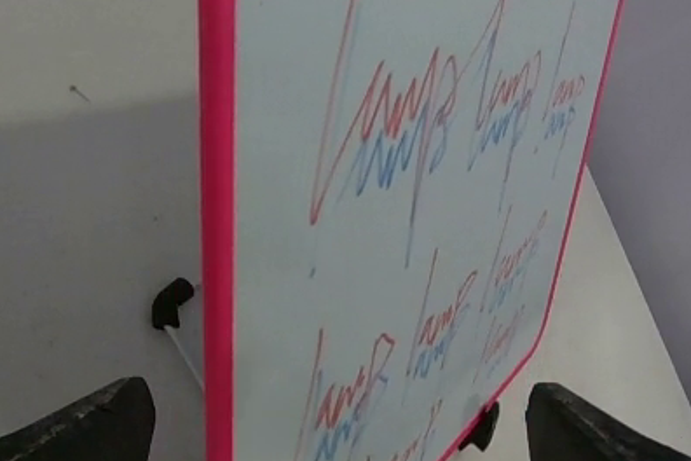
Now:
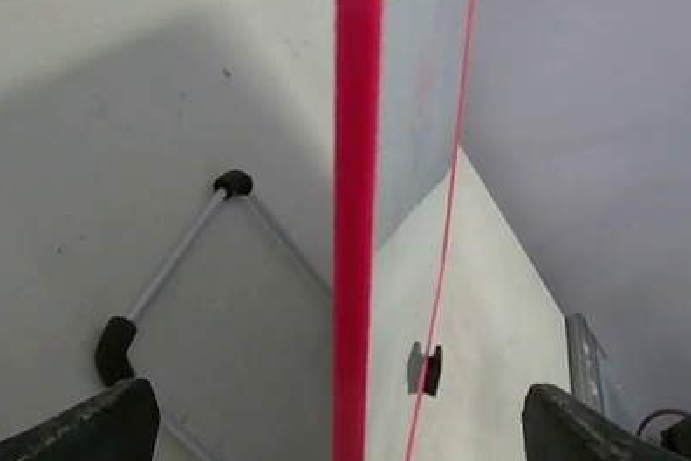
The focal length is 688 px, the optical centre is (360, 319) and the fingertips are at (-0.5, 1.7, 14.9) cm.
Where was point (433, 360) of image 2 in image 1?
[488, 414]
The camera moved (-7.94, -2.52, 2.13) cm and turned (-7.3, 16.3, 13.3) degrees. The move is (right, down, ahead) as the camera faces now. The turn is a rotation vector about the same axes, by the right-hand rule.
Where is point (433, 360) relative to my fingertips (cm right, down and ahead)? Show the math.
Same point in image 1: (488, 414)
Lens distortion: small
With the camera's turn undone = (488, 414) rotated by (7.3, -16.3, -13.3) degrees = (300, 316)
Disparity in x = 300 - 433 = -133 px
Pixels from centre = 300 - 360 = -60 px
Depth = (focal length * move right - pixels from centre * move ahead) / disparity = (688 * (-7.94) - (-60) * 2.13) / (-133) = (-5462.72 - (-127.8)) / (-133) = -5334.92 / (-133) = 40.1 cm
Right of the camera = (x - centre x) * depth / focal length = (433 - 360) * 40.1 / 688 = 4.3 cm
Down from the camera = (y - centre y) * depth / focal length = (360 - 319) * 40.1 / 688 = 2.4 cm
From the fingertips = (right, down, depth) - fingertips = (4.3, 2.4, 40.1) - (-0.5, 1.7, 14.9) = (4.8, 0.7, 25.2) cm
Would the fingertips close on that exact spot? no
